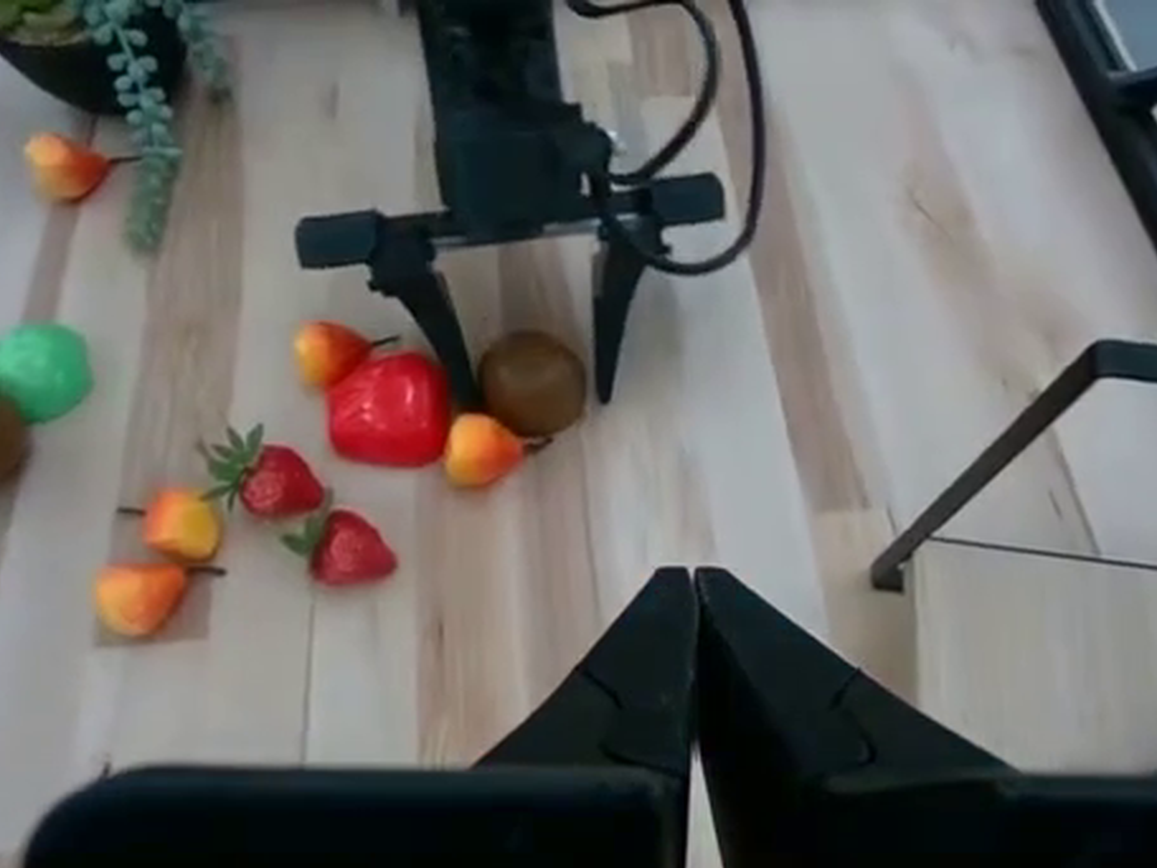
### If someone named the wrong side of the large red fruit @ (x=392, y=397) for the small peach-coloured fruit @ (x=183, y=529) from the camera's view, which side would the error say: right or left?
right

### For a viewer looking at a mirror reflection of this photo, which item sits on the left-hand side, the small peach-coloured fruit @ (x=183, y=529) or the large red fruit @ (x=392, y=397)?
the large red fruit

